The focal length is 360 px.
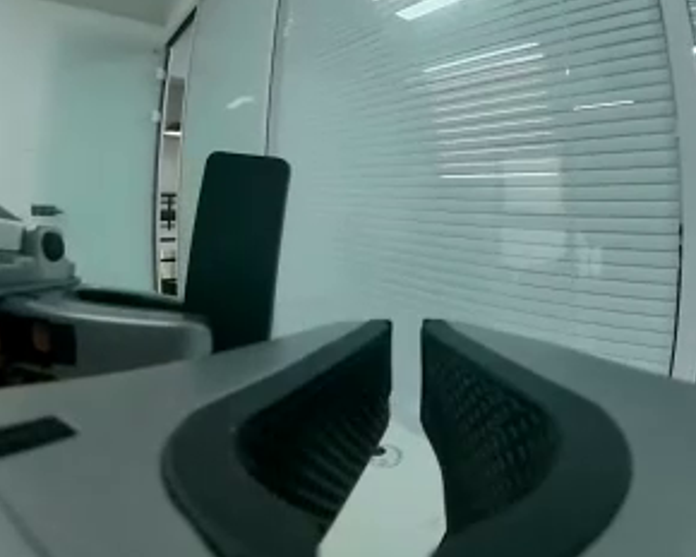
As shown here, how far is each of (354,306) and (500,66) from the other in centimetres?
58.9

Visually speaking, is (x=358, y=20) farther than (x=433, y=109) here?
Yes

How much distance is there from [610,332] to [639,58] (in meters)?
0.384

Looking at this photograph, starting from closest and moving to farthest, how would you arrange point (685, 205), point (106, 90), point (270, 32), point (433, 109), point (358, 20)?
point (685, 205), point (433, 109), point (358, 20), point (270, 32), point (106, 90)

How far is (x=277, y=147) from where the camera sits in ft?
3.363

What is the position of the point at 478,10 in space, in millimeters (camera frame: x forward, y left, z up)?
(475, -217, 450)

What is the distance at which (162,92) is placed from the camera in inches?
97.60

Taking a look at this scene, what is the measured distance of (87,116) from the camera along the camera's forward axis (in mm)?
2275

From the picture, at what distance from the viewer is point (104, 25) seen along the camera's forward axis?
208.1cm

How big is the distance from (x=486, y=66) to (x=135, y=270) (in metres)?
2.985

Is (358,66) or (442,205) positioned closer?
(442,205)

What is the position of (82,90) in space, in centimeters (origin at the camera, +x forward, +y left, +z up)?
(219.0, 201.2, 118.4)

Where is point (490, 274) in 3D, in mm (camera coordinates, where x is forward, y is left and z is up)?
(572, -229, -2)

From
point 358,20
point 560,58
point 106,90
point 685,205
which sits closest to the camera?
point 685,205

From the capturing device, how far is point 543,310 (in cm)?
51.4

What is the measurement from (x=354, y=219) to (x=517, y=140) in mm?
412

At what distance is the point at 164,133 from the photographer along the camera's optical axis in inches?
101.40

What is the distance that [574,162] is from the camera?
42.7 cm

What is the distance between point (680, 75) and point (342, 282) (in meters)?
0.757

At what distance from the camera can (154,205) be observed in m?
2.732

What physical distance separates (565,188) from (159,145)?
9.585ft

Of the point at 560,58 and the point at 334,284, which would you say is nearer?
the point at 560,58

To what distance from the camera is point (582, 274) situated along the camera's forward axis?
1.498ft
